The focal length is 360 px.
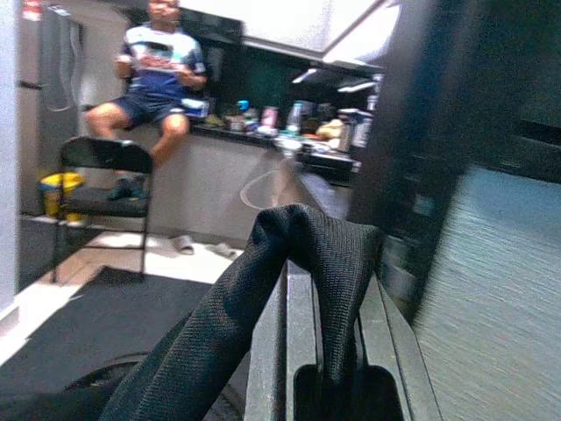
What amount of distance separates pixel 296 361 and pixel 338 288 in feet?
0.060

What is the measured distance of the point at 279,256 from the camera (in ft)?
0.312

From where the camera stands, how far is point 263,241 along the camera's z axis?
9.6cm

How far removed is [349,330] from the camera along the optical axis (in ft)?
0.235

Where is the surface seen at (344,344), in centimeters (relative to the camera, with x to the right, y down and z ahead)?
(1.3, 2.7, 7.0)

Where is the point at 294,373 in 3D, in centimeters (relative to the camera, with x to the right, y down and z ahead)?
(0.2, 3.0, 6.4)

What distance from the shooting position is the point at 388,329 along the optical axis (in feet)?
0.238

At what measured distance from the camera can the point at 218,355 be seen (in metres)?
0.091

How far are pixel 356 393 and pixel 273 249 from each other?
0.040 meters

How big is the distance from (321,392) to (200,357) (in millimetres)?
36

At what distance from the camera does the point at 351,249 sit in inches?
3.28

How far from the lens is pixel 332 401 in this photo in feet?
0.223

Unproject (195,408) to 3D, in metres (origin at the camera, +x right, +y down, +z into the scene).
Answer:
(-0.021, 0.050, 0.088)

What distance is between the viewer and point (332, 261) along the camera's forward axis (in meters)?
0.080

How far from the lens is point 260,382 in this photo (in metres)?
0.063

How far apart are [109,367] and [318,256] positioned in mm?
510
